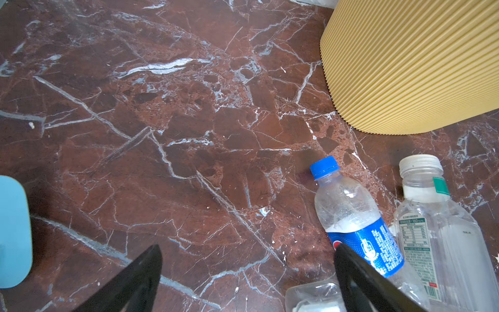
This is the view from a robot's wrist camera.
Question: If I tell you to grab whichever is farther right in the image, which do you take, the blue-capped bottle @ (349, 215) or the white-cap bottle @ (442, 246)?
a) the white-cap bottle
b) the blue-capped bottle
Answer: a)

Question: Suppose the image were accidentally flipped horizontally. Would the white-cap bottle @ (442, 246) then show up to the left or right of the blue-capped bottle @ (349, 215)?
a) right
b) left
Answer: b)

